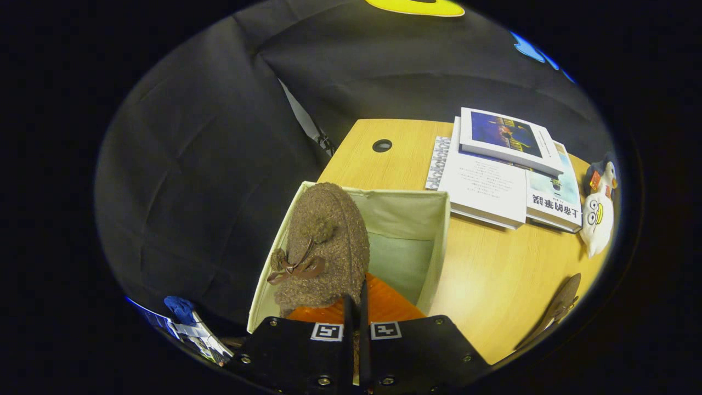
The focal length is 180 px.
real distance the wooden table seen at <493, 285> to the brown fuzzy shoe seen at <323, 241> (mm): 310
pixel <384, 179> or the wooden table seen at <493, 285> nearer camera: wooden table seen at <493, 285>
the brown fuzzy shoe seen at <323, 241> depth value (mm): 130
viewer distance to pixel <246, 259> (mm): 728
